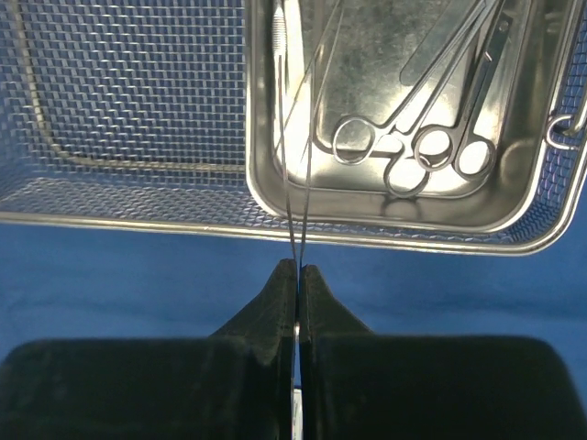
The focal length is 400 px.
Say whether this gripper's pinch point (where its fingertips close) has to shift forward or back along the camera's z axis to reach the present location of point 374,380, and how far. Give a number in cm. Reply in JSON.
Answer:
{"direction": "back", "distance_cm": 11.8}

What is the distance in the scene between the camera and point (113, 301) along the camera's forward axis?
32.4 cm

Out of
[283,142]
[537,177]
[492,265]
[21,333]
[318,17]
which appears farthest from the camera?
[21,333]

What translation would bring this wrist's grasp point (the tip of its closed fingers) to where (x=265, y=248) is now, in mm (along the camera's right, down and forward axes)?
(-22, 1, 144)

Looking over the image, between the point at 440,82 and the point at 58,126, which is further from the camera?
the point at 58,126

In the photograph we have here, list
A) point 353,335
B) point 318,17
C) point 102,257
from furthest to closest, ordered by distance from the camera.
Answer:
point 102,257, point 318,17, point 353,335

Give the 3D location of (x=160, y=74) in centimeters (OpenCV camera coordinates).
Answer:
(-8.5, -9.3, 25.7)

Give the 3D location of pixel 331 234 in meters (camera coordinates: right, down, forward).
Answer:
(0.021, 0.008, 0.216)

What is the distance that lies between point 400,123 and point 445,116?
28 millimetres

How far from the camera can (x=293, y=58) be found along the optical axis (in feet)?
0.781

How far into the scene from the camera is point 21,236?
31.0 centimetres

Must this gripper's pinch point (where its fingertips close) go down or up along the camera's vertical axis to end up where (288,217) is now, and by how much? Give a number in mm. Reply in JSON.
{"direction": "up", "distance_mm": 21}

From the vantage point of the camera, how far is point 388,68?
0.779ft

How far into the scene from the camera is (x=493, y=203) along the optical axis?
0.238 meters

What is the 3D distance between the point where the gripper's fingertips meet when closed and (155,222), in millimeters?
108

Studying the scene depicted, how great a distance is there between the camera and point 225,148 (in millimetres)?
269

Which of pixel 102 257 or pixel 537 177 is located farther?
pixel 102 257

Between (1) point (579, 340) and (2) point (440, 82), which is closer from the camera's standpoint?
(2) point (440, 82)

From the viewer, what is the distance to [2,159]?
0.262 meters

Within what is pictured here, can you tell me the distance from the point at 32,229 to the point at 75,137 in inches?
3.41

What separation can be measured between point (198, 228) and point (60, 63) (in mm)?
150

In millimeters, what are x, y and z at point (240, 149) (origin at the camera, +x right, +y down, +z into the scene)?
(-35, -47, 269)

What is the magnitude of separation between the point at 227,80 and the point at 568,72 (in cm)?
18.7

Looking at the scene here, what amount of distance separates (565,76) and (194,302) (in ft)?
0.922

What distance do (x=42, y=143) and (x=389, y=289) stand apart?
0.266 metres

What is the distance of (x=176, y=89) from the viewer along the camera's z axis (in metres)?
0.257

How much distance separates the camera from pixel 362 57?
0.776 ft
